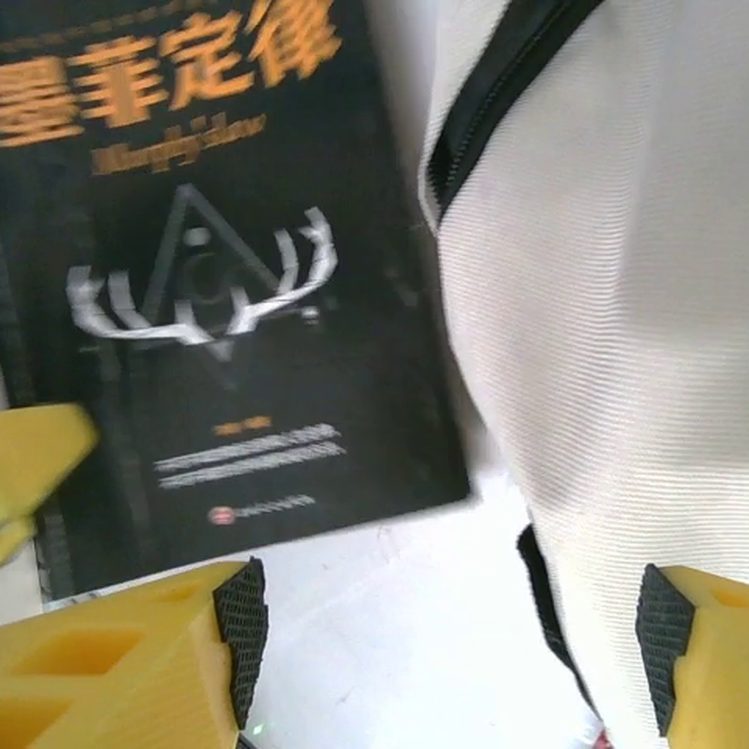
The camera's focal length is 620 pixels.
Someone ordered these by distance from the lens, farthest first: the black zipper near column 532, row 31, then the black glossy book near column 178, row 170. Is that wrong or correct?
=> Wrong.
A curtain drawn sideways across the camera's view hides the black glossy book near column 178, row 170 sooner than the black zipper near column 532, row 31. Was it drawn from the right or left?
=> Left.
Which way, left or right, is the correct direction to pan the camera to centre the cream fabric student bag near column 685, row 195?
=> Right.
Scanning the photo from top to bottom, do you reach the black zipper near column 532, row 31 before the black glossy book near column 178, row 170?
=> Yes.
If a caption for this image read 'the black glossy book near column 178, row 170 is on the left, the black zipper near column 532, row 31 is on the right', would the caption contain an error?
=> No.
